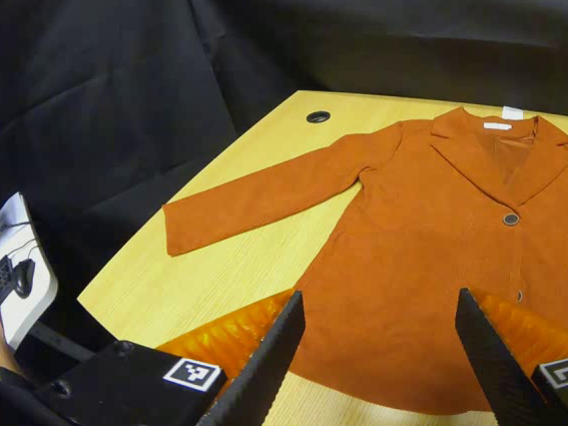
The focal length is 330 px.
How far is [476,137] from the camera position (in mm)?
474

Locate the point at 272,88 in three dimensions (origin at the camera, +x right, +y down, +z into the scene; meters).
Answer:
(-0.045, -0.367, 0.796)

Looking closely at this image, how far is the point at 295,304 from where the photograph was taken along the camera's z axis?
0.452 ft

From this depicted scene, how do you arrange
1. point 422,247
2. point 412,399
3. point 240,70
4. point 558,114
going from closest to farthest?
point 412,399
point 422,247
point 558,114
point 240,70

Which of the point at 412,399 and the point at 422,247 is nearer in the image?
the point at 412,399

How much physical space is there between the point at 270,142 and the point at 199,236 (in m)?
0.278

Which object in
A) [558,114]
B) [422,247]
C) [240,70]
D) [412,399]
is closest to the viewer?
[412,399]

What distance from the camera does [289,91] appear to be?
80.0cm

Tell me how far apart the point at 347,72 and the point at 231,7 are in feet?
1.162

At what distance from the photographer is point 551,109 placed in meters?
0.453

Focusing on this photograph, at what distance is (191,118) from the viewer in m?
0.845

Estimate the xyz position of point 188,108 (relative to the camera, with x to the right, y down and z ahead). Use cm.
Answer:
(-28.1, -30.7, 82.5)

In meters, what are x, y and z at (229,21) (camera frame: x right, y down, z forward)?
(-0.177, -0.523, 0.671)

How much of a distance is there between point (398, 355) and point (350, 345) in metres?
0.049

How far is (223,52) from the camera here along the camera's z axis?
743 mm

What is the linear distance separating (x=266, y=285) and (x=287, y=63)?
0.615 m

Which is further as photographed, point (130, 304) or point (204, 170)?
point (204, 170)

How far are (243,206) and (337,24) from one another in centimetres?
45.4

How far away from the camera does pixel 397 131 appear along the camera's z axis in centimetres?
55.4

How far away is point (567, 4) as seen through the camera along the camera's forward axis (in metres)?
0.263

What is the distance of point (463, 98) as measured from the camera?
560mm

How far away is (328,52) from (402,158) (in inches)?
13.97

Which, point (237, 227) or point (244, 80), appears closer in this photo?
point (237, 227)
